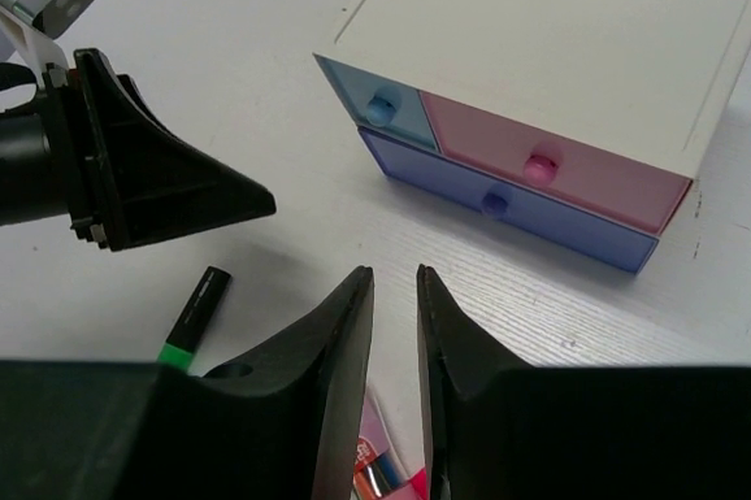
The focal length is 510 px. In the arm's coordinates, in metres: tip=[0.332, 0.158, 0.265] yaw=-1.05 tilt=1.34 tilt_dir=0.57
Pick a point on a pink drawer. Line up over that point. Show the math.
Pink drawer: pixel (639, 195)
Going straight down, the gripper lands at: (486, 390)
Offset right in the image ~ 0.101 m
Offset up in the image ~ 0.083 m
Image right, in the arm's axes = (cos(yaw), sin(yaw)) = (cos(-1.05), sin(-1.05)) = (0.498, -0.867)
Image up, in the arm's axes = (-sin(yaw), cos(yaw)) = (0.867, 0.498)
Move = offset right * image right + offset up * image up = 0.101 * (0.498, -0.867) + 0.083 * (0.867, 0.498) = (0.122, -0.046) m
Target = tip + move = (0.332, 0.158) + (0.122, -0.046) = (0.454, 0.112) m
Distance to move = sqrt(0.122**2 + (-0.046)**2) = 0.130 m
Already lined up (within 0.02 m)? 0.130 >= 0.02, so no
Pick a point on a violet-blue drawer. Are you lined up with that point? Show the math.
Violet-blue drawer: pixel (561, 224)
Going straight down, the gripper lands at: (486, 390)
Offset right in the image ~ 0.064 m
Offset up in the image ~ 0.105 m
Image right, in the arm's axes = (cos(yaw), sin(yaw)) = (cos(-1.05), sin(-1.05)) = (0.498, -0.867)
Image up, in the arm's axes = (-sin(yaw), cos(yaw)) = (0.867, 0.498)
Move = offset right * image right + offset up * image up = 0.064 * (0.498, -0.867) + 0.105 * (0.867, 0.498) = (0.123, -0.003) m
Target = tip + move = (0.332, 0.158) + (0.123, -0.003) = (0.455, 0.155) m
Distance to move = sqrt(0.123**2 + (-0.003)**2) = 0.123 m
Lined up (within 0.02 m)? 0.123 >= 0.02, so no
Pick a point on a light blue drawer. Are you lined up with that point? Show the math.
Light blue drawer: pixel (385, 104)
Going straight down, the gripper lands at: (486, 390)
Offset right in the image ~ -0.042 m
Offset up in the image ~ 0.160 m
Image right, in the arm's axes = (cos(yaw), sin(yaw)) = (cos(-1.05), sin(-1.05)) = (0.498, -0.867)
Image up, in the arm's axes = (-sin(yaw), cos(yaw)) = (0.867, 0.498)
Move = offset right * image right + offset up * image up = -0.042 * (0.498, -0.867) + 0.160 * (0.867, 0.498) = (0.118, 0.116) m
Target = tip + move = (0.332, 0.158) + (0.118, 0.116) = (0.450, 0.274) m
Distance to move = sqrt(0.118**2 + 0.116**2) = 0.165 m
Lined up (within 0.02 m)? 0.165 >= 0.02, so no
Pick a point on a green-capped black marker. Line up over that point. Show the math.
Green-capped black marker: pixel (179, 347)
Going straight down, the gripper lands at: (486, 390)
Offset right in the image ~ -0.251 m
Offset up in the image ~ 0.038 m
Image right, in the arm's axes = (cos(yaw), sin(yaw)) = (cos(-1.05), sin(-1.05)) = (0.498, -0.867)
Image up, in the arm's axes = (-sin(yaw), cos(yaw)) = (0.867, 0.498)
Move = offset right * image right + offset up * image up = -0.251 * (0.498, -0.867) + 0.038 * (0.867, 0.498) = (-0.092, 0.237) m
Target = tip + move = (0.332, 0.158) + (-0.092, 0.237) = (0.240, 0.395) m
Distance to move = sqrt((-0.092)**2 + 0.237**2) = 0.254 m
Already lined up (within 0.02 m)? 0.254 >= 0.02, so no
